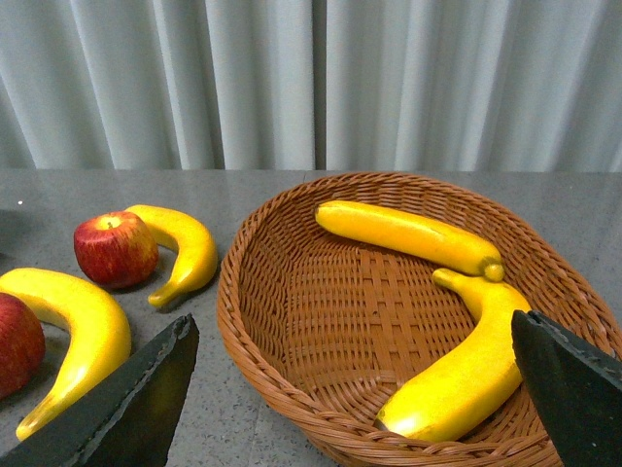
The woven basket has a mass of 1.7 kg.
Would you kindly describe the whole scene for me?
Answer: A brown woven basket holding two yellow bananas sits on a grey speckled surface. To its left are two more bananas and two red apples, one of them cut off by the edge of the photo. Pale curtains hang in the background, and dark gripper fingers show at the lower edges.
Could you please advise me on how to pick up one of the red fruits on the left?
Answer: Grip it gently around its sides to avoid bruising.
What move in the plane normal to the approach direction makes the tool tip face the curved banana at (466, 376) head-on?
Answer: Right by 7.9 centimetres, down by 10.6 centimetres.
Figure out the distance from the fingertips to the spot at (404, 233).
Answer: 28.6 centimetres.
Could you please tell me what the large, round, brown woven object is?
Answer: A wicker basket
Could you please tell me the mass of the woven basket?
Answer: 1.7 kg
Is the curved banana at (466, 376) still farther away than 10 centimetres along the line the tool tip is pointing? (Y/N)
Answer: N.
